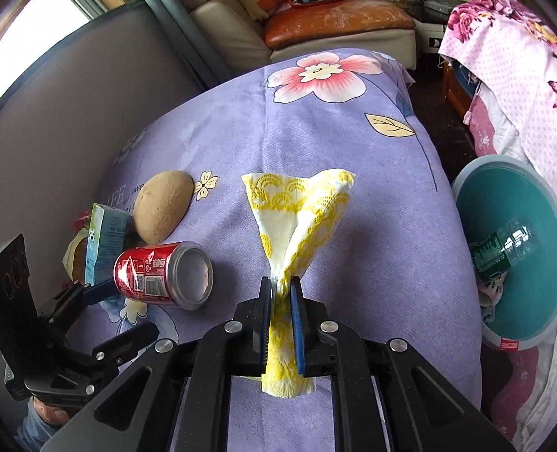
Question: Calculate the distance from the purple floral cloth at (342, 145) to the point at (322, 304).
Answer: 151 millimetres

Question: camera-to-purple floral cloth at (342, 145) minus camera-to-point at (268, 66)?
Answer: -125 millimetres

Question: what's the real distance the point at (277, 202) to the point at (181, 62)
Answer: 1069 millimetres

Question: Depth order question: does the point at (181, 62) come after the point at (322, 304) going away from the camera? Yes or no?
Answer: yes

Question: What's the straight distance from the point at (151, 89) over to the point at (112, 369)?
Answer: 872 millimetres

